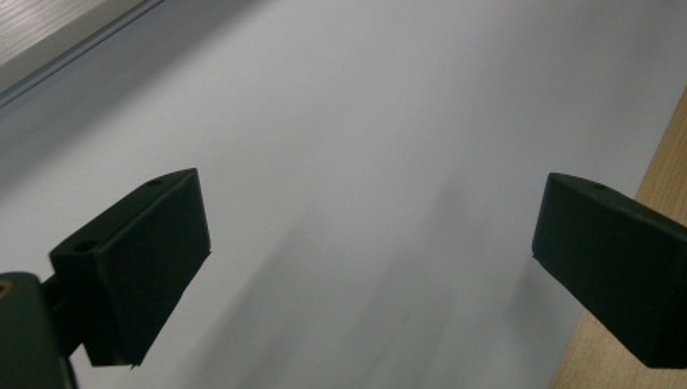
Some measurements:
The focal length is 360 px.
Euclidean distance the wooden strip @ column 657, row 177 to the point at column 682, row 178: 0.9 cm
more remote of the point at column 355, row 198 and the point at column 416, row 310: the point at column 355, row 198
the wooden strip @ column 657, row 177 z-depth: 14.0 cm
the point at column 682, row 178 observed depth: 13.9 cm
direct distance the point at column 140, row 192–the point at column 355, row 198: 7.6 cm
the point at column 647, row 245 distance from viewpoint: 6.4 cm
